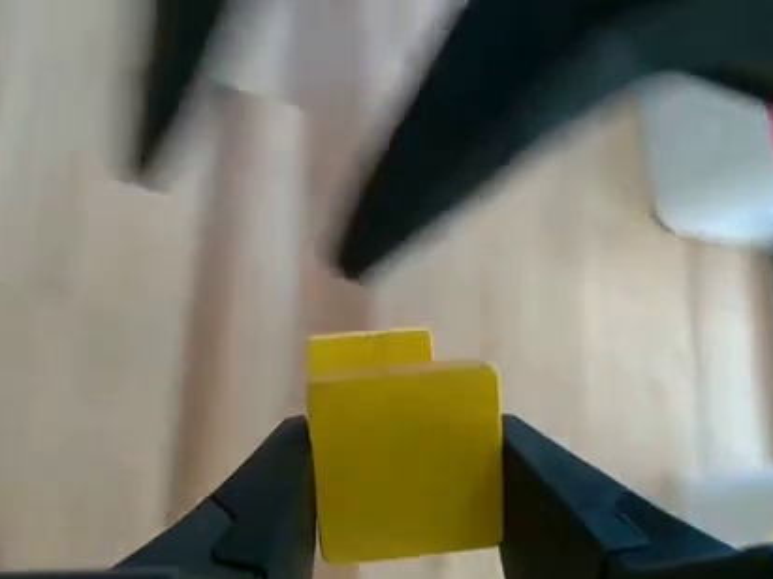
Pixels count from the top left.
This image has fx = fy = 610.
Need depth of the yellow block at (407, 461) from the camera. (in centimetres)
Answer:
9.2
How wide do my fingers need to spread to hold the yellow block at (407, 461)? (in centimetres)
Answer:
2.8
